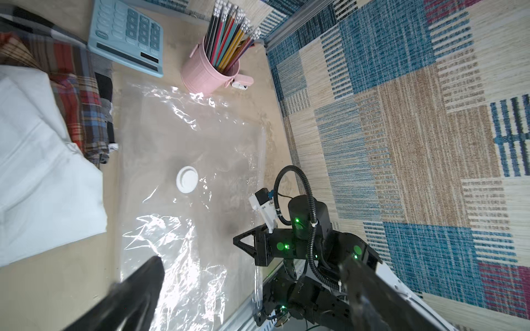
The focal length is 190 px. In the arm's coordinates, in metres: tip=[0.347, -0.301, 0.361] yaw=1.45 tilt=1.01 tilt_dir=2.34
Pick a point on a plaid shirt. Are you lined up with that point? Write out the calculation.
Plaid shirt: at (63, 60)
Going straight down, the gripper lands at: (125, 228)
Offset right in the picture ≈ -0.117 m
Offset up in the picture ≈ 0.225 m
Picture right, in the arm's axes = (cos(yaw), sin(yaw)) = (cos(1.45), sin(1.45)) = (0.121, 0.993)
Picture up, in the arm's axes = (-sin(yaw), cos(yaw)) = (-0.993, 0.121)
Move = offset right * picture right + offset up * picture up = -0.117 * (0.121, 0.993) + 0.225 * (-0.993, 0.121) = (-0.238, -0.089) m
New position = tip + move = (0.347, -0.301) + (-0.238, -0.089) = (0.109, -0.390) m
Length of the move = sqrt((-0.238)^2 + (-0.089)^2) = 0.254 m
Lined up (within 0.02 m)? 0.254 >= 0.02, so no
